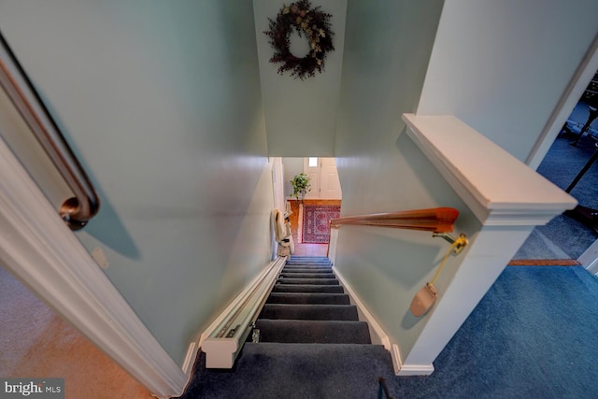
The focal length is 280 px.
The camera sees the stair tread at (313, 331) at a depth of 1.99 meters.
